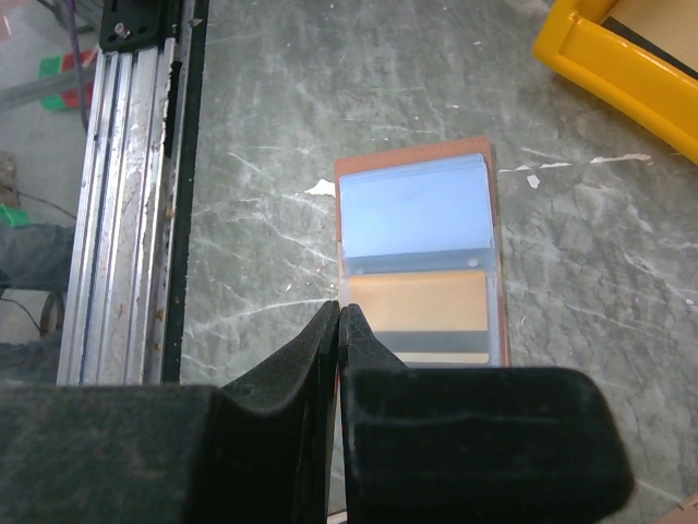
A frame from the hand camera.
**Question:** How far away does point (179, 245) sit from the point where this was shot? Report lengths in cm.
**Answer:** ~34.8 cm.

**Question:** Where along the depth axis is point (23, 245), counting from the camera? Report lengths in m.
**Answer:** ~0.889 m.

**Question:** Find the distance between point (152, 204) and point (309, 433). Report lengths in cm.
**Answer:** ~34.8 cm.

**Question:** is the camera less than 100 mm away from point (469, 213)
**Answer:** No.

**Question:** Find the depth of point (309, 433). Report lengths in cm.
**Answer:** ~6.0 cm.

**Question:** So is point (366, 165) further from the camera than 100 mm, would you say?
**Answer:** Yes.

